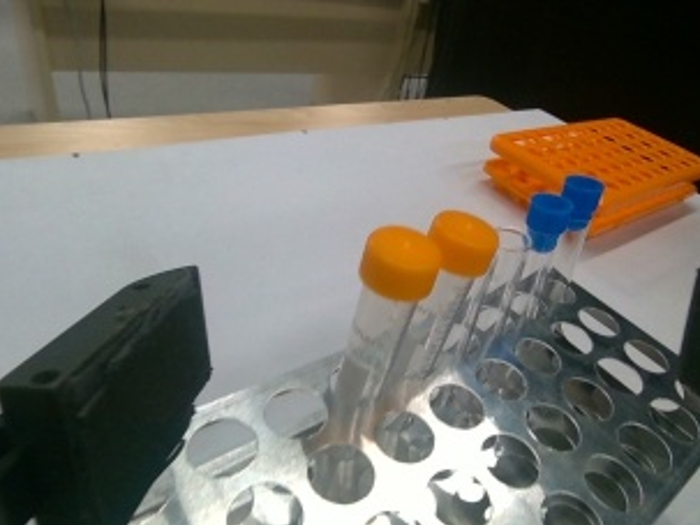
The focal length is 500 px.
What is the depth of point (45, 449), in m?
0.06
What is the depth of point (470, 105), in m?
0.74
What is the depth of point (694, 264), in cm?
44.9
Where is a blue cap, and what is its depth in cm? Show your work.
Pixel: (550, 209)
Opposite edges: (534, 247), (556, 196)
Apparent size = √((556 − 534)² + (247 − 196)²) = 56 px
Actual size ≈ 2.1 cm
Depth = focal length × actual size ÷ apparent size = 500 × 2.1 ÷ 56 = 18.8 cm
